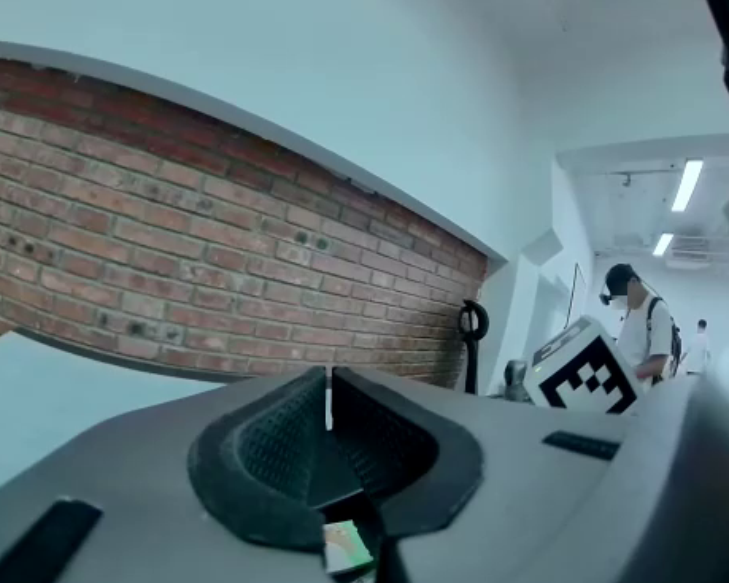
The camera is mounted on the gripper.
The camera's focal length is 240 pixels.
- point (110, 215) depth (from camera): 352 mm.
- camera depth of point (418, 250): 975 mm.
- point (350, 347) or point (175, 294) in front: Point (175, 294).
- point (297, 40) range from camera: 396 mm.
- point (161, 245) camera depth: 445 mm.
